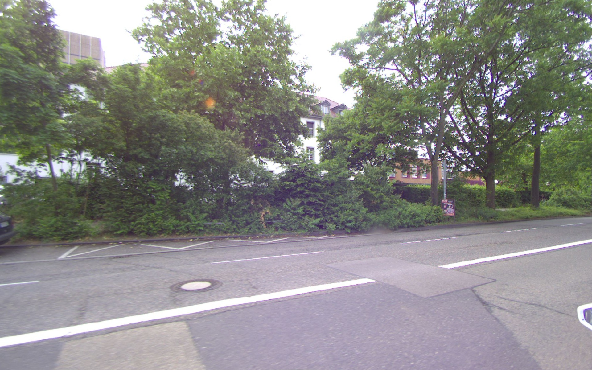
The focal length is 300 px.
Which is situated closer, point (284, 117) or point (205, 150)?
point (205, 150)

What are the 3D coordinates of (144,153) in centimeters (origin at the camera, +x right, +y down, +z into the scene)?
(-531, -113, 1049)

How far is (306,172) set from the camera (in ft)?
43.3

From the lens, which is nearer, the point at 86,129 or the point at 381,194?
the point at 86,129

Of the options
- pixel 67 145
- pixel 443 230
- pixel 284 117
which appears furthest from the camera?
pixel 284 117

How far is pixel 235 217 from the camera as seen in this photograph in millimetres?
11700

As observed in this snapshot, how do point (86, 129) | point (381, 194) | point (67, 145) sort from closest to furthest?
point (86, 129), point (67, 145), point (381, 194)

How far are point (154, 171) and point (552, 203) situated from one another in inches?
1130

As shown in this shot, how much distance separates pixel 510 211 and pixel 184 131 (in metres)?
20.6

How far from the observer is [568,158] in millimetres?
33888

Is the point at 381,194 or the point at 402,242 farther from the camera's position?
the point at 381,194

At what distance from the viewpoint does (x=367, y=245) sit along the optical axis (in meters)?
8.85

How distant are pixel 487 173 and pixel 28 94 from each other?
80.1 ft

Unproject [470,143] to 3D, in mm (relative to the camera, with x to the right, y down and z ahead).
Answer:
(12920, -3174, 22769)

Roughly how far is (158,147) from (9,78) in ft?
13.6

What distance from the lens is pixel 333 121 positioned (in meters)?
27.1

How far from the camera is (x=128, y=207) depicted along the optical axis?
10568mm

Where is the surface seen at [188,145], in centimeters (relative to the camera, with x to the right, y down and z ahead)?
(-401, -146, 1112)

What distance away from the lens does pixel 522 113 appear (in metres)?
18.7

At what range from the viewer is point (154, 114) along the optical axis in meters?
10.2

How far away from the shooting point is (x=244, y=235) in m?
11.4

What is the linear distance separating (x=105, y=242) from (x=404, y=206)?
40.7 ft

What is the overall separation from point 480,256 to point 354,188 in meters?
7.68
